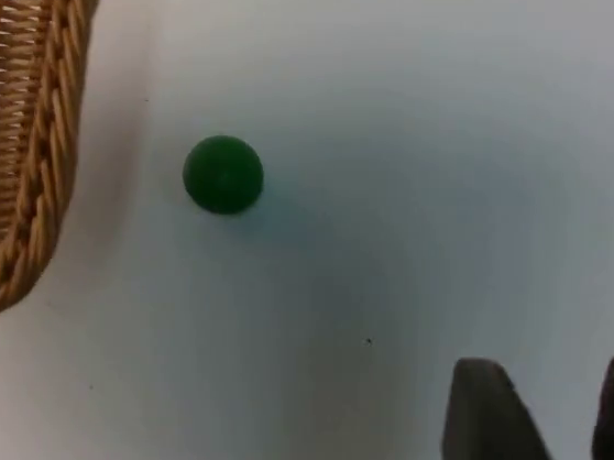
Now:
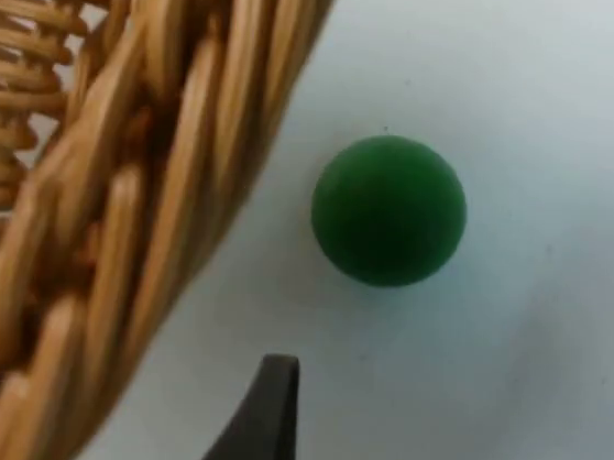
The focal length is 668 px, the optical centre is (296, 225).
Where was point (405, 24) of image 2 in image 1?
[221, 75]
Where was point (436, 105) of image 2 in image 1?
[248, 111]
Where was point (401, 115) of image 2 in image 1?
[231, 123]
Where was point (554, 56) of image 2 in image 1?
[304, 65]
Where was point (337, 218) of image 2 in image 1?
[197, 183]
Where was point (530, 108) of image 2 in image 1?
[298, 97]
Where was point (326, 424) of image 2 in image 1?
[234, 292]
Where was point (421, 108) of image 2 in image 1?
[241, 116]
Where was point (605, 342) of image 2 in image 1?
[367, 205]
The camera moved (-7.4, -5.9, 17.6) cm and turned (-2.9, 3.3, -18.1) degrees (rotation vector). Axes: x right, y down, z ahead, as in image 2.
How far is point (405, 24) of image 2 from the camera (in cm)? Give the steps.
Same point in image 1: (221, 75)
Lens distortion: small
Corrected for the turn = (221, 75) rotated by (2.9, -3.3, 18.1) degrees = (238, 16)
Disparity in x = 238 - 405 = -167 px
Pixels from centre = 238 - 296 = -58 px
Depth = (focal length · move right - pixels from centre · move ahead) / disparity = (668 · (-7.4) - (-58) · 17.6) / (-167) = (-4943.2 - (-1020.8)) / (-167) = -3922.4 / (-167) = 23.5 cm
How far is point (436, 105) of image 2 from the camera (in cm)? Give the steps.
Same point in image 1: (248, 111)
Lens distortion: small
Corrected for the turn = (248, 111) rotated by (2.9, -3.3, 18.1) degrees = (253, 60)
Disparity in x = 253 - 436 = -183 px
Pixels from centre = 253 - 296 = -43 px
Depth = (focal length · move right - pixels from centre · move ahead) / disparity = (668 · (-7.4) - (-43) · 17.6) / (-183) = (-4943.2 - (-756.8)) / (-183) = -4186.4 / (-183) = 22.9 cm
